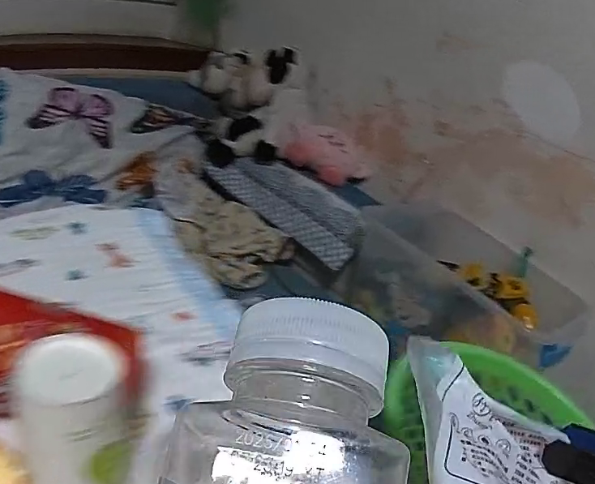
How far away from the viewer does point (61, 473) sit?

approx. 0.196 m

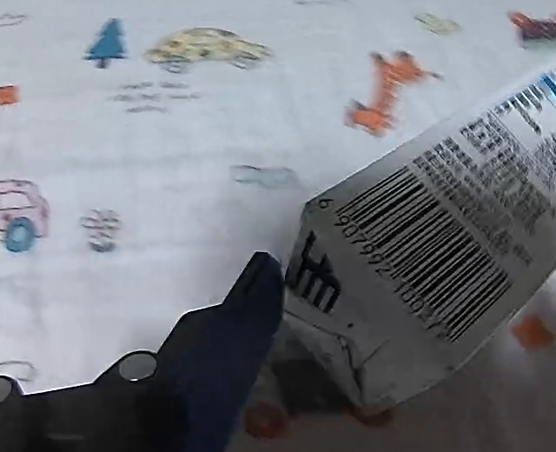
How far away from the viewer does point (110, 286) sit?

approx. 0.162 m

